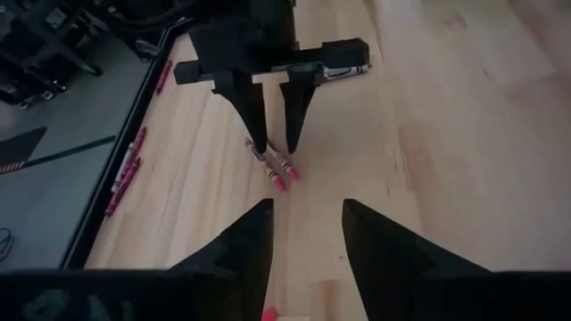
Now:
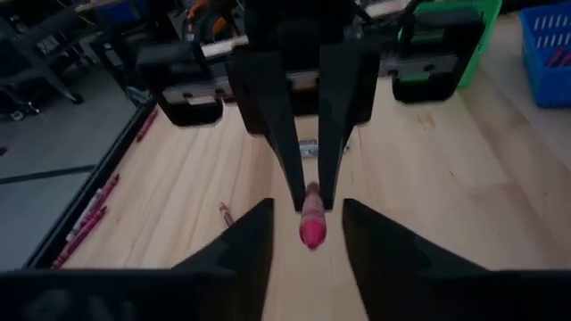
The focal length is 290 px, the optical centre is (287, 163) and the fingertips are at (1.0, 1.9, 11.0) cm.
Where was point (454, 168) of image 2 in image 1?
[489, 69]
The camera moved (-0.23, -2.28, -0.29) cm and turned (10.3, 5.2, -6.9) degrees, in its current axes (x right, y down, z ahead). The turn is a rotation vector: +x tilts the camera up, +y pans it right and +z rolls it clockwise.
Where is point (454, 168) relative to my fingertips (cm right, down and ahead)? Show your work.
Match in image 1: (489, 69)
Lens distortion: small, but the shift is too small to rely on once the turn is undone
Depth by eye ≈ 30.2 cm
Right of the camera ≈ 17.6 cm
Down from the camera ≈ 0.6 cm
From the fingertips = (right, down, depth) - fingertips = (17.6, 0.6, 30.2) - (1.0, 1.9, 11.0) = (16.6, -1.3, 19.2) cm
If I closed now, would that point be between the fingertips? no
